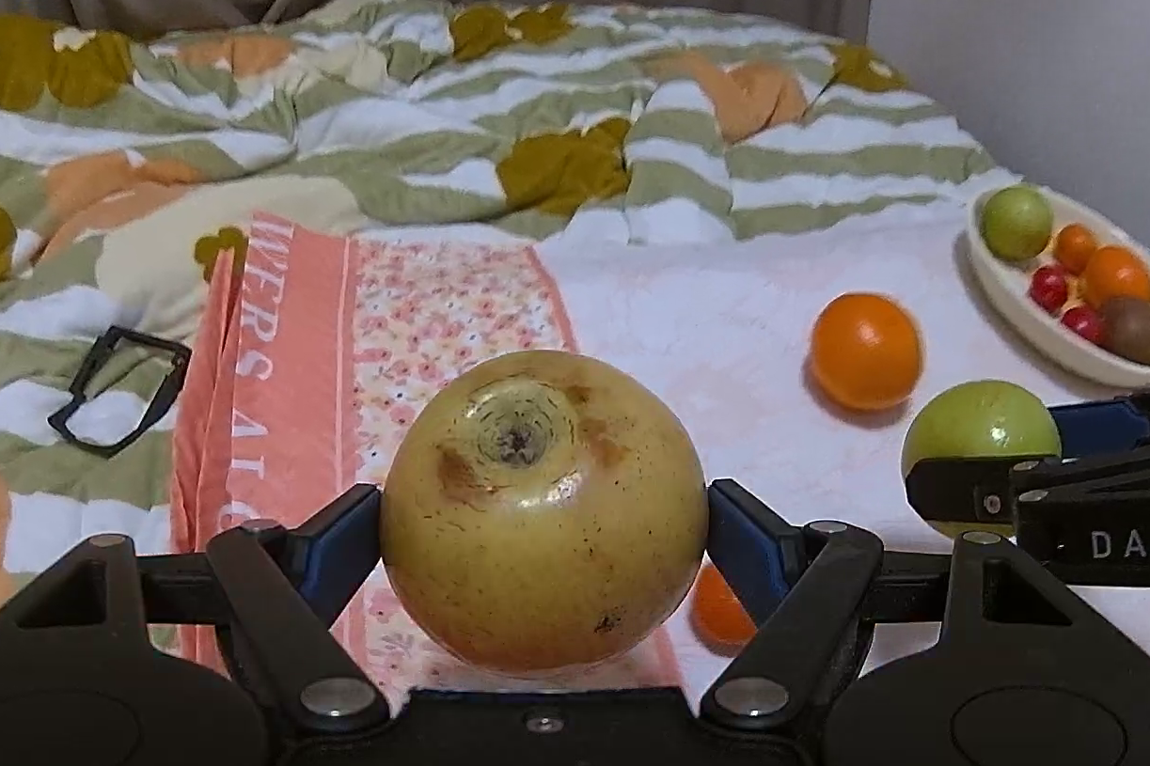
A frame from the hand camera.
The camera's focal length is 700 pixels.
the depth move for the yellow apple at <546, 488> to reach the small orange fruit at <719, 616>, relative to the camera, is farther
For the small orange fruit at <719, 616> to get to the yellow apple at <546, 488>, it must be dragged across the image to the left.
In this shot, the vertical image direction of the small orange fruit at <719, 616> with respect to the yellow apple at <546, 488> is down.
